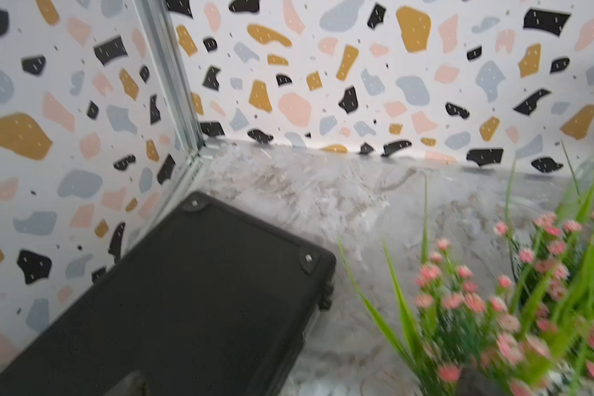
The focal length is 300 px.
1. Does the black case located at 164,330 appear on the right-hand side relative to the gripper? (yes/no)
no
2. How deep is the black case located at 164,330 relative to the fingertips, in the gripper's pointing direction? In cm, please.
13.6
